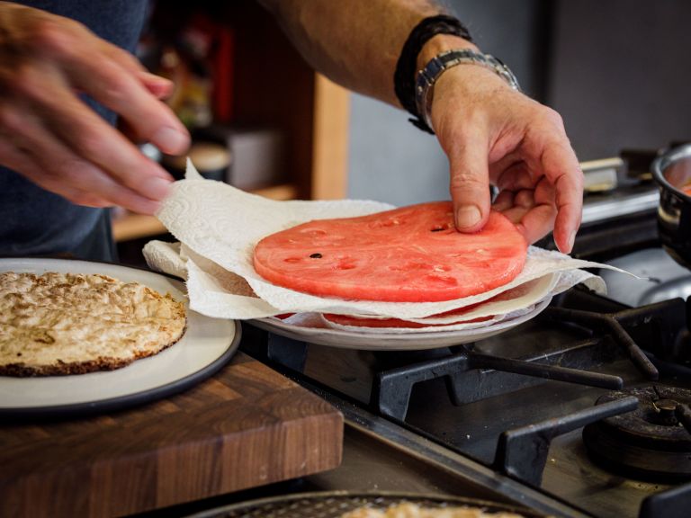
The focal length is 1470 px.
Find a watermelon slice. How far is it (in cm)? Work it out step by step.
Position in the image: (394, 255)
Edge pixels: (254, 258), (526, 250)
Size in pixels = √((526 − 254)² + (258 − 250)²) = 272 px
Real size ≈ 19.4 cm
Depth = focal length × real size / size in pixels = 1470 × 19.4 / 272 = 104.8 cm
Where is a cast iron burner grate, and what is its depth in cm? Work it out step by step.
Position in the image: (545, 364)
Edge pixels: (372, 397), (683, 326)
Size in pixels = √((683 − 372)² + (397 − 326)²) = 319 px
Real size ≈ 20.8 cm
Depth = focal length × real size / size in pixels = 1470 × 20.8 / 319 = 95.8 cm
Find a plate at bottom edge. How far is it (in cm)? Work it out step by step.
Position in the image: (393, 337)
Edge pixels: (253, 324), (547, 305)
Size in pixels = √((547 − 253)² + (324 − 305)²) = 295 px
Real size ≈ 19.1 cm
Depth = focal length × real size / size in pixels = 1470 × 19.1 / 295 = 95.2 cm
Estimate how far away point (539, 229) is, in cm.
114.6
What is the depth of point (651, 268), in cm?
127.0
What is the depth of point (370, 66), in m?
1.35
